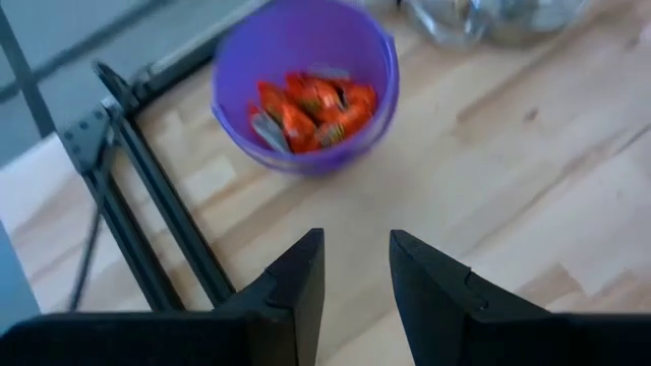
### Please find the distance between the purple cup at x=305, y=163 and the gripper's fingertips. Tell me briefly.
Distance is 150 millimetres.

